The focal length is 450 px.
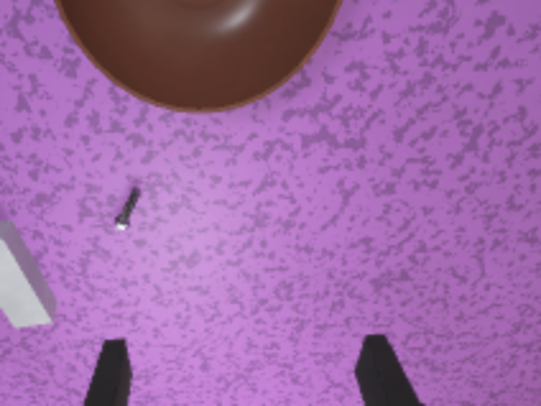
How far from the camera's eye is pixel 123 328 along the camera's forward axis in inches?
17.76

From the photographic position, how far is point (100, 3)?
26.4cm

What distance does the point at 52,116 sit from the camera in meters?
0.315

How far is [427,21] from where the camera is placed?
33.1 cm

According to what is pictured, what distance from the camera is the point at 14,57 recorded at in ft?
0.950

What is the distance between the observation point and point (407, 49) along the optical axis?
1.113 feet

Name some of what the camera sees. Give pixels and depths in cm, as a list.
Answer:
- block [8,271]: 35.2 cm
- bolt [126,210]: 35.9 cm

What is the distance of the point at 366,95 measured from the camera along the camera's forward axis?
353mm

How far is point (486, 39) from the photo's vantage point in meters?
0.346
